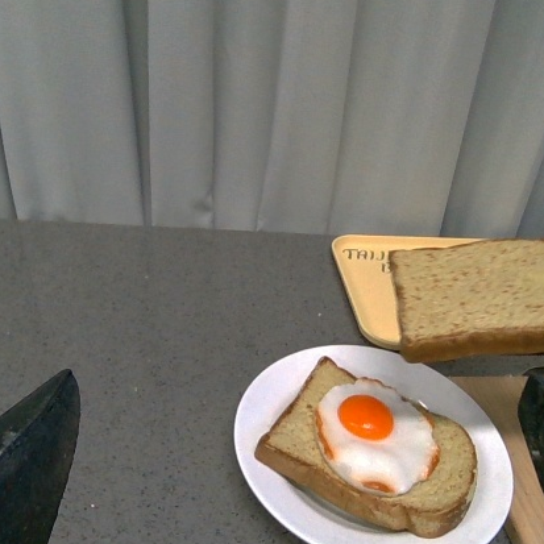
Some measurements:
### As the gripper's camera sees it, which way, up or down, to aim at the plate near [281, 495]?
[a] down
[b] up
[a] down

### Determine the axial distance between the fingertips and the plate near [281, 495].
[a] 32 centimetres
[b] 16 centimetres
[b] 16 centimetres

